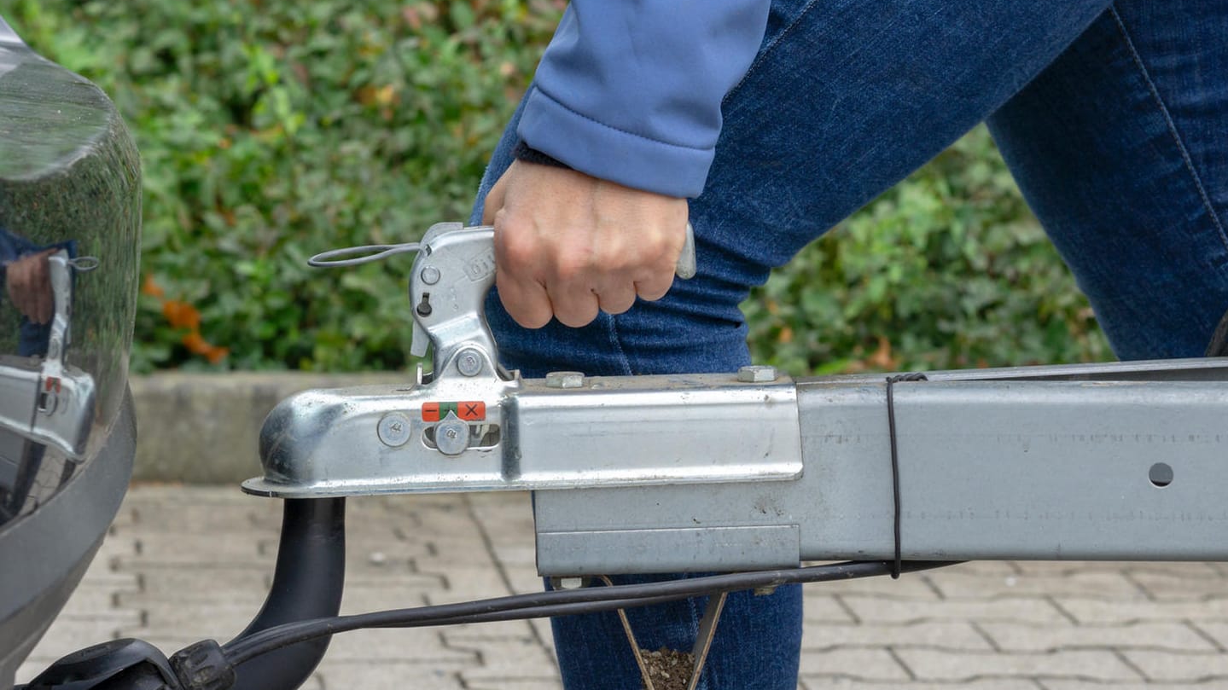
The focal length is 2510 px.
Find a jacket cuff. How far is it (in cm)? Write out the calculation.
Pixel: (613, 149)
Endpoints: (521, 118), (704, 181)
Apparent size = sqrt((704 - 521)^2 + (181 - 118)^2) = 194 px
Actual size: about 10.5 cm
Distance from the camera = focal length * actual size / apparent size = 2510 * 10.5 / 194 = 135.9 cm
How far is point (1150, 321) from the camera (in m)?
1.805
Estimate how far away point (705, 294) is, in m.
1.516
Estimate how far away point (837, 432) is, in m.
1.383
